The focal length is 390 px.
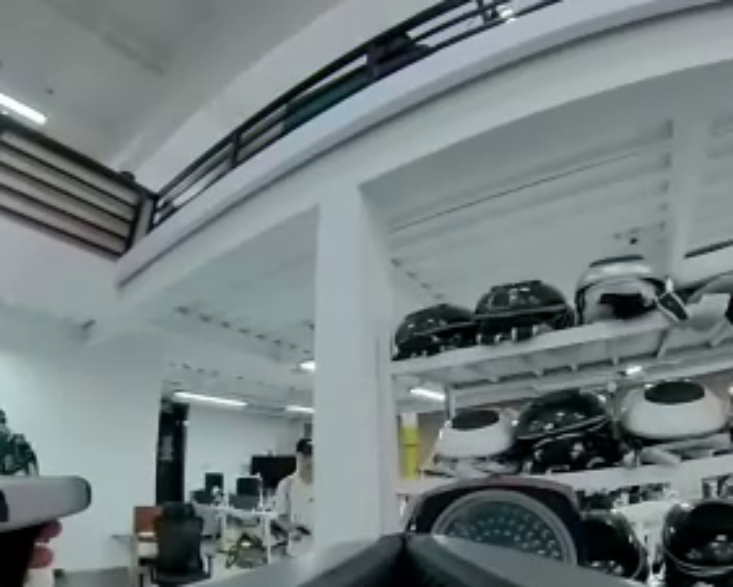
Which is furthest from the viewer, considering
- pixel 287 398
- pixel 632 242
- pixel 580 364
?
pixel 287 398

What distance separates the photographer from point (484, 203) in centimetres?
223.1

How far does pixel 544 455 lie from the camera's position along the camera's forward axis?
39.29 inches

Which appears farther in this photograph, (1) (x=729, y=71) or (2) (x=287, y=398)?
(2) (x=287, y=398)

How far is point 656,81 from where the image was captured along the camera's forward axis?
1.100 metres

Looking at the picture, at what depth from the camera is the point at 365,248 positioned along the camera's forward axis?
1.630 m

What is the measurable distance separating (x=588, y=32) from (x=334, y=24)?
2.875 metres

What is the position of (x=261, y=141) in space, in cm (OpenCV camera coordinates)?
(-79.5, -114.9, 289.8)

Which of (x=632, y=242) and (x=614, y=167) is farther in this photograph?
(x=632, y=242)

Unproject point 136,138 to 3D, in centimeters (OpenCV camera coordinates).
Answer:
(-304.6, -209.4, 482.2)

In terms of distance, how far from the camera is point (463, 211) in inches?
91.15

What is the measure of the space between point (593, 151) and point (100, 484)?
5116 mm

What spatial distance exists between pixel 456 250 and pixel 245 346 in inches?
99.69

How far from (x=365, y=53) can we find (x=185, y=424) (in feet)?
18.848

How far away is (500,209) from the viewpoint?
2283 mm

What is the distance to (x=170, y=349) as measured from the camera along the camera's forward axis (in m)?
4.722

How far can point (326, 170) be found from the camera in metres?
1.865

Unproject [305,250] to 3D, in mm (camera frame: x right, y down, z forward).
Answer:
(-367, -259, 2373)

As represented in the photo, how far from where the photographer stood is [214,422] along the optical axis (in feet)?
20.443

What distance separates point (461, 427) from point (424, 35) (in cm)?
219.6

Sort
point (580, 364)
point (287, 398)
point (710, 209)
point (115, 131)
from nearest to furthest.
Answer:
point (580, 364) → point (710, 209) → point (115, 131) → point (287, 398)

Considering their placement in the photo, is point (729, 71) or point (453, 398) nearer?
point (729, 71)

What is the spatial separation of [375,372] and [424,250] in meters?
1.470
